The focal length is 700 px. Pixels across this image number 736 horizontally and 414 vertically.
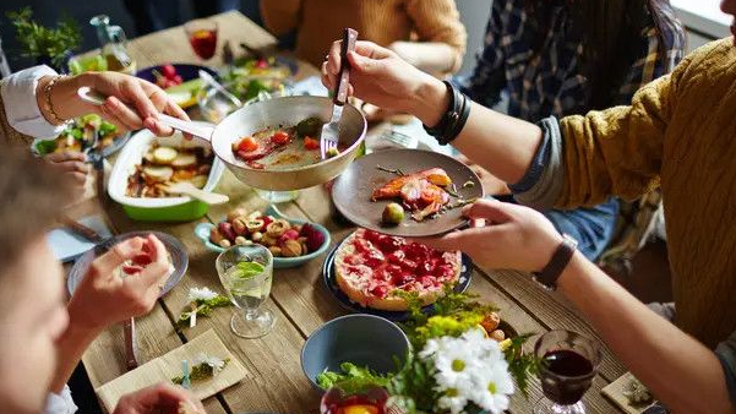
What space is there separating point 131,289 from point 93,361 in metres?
0.27

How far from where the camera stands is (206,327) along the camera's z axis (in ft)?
4.73

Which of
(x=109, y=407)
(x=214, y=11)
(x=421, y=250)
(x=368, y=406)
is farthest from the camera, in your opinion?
(x=214, y=11)

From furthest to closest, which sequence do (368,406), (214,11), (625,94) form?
1. (214,11)
2. (625,94)
3. (368,406)

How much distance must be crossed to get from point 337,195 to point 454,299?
1.82 ft

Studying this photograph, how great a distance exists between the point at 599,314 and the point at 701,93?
1.61 ft

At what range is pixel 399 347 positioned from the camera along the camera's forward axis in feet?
4.22

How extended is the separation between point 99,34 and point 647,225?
1828 mm

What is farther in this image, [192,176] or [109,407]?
[192,176]

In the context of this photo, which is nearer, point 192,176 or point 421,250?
point 421,250

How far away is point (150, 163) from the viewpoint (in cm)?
186

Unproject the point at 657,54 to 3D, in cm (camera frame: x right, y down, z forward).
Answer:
(72, -38, 175)

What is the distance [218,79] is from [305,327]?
1.15m

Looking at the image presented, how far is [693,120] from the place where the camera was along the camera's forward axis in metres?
1.37

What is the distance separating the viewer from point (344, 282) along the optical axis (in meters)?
1.45

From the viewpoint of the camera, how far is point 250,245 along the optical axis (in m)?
1.47

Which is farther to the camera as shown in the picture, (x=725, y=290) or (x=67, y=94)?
(x=67, y=94)

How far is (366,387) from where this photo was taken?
1.05 metres

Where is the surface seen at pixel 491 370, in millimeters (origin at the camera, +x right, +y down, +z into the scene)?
(152, 201, 864)

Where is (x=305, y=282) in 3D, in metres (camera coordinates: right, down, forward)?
(-0.14, 0.16, 1.54)

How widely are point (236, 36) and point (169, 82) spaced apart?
442 mm

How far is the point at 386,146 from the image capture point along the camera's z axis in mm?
1882

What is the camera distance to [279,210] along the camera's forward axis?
175cm
